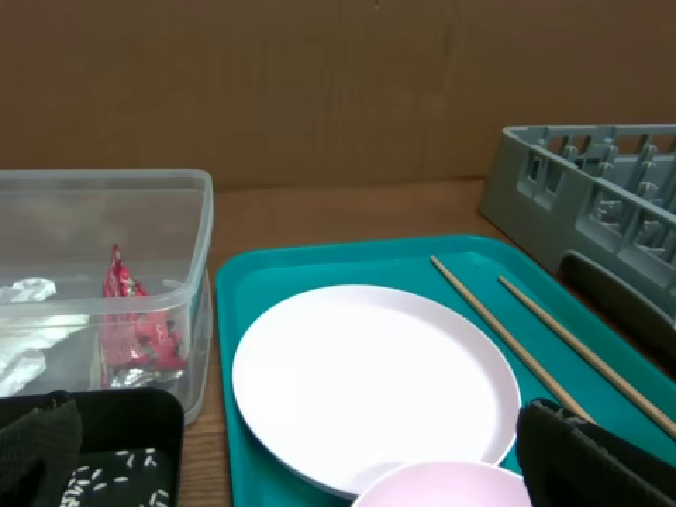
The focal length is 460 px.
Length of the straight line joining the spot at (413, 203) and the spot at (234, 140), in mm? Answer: 240
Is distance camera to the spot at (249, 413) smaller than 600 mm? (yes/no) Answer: yes
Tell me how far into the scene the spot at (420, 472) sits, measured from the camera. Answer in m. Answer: 0.217
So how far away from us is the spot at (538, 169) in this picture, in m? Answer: 0.493
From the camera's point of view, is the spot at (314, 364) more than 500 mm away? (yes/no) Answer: no
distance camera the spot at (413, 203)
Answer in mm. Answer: 596
